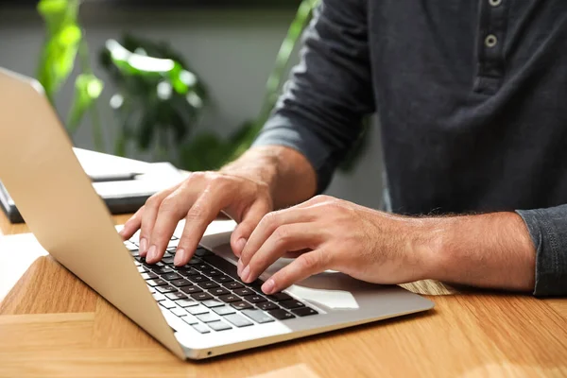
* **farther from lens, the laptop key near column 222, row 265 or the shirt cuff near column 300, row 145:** shirt cuff
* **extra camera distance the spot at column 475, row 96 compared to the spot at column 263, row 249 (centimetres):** 39.2
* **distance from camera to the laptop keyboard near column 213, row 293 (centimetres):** 99.0
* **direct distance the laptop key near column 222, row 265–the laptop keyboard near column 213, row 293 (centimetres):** 8.4
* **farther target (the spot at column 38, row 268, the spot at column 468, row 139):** spot at column 468, row 139
